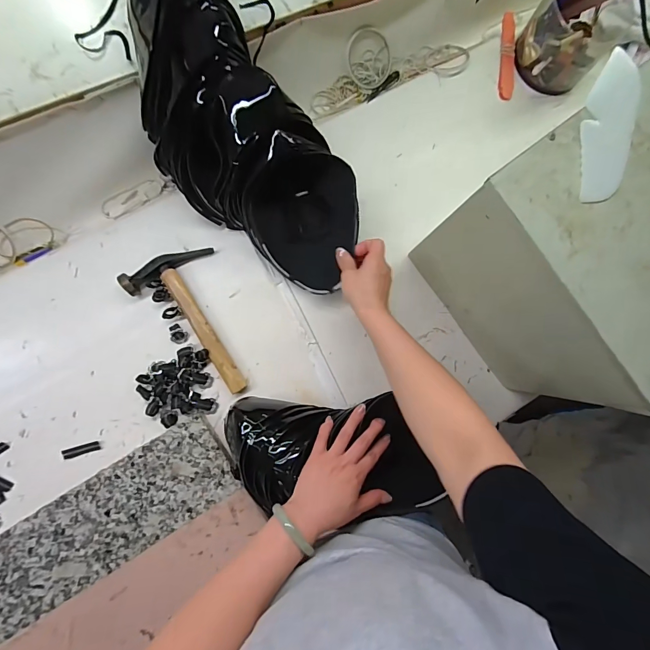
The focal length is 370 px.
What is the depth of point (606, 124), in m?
0.376
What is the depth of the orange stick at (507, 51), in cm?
68.8
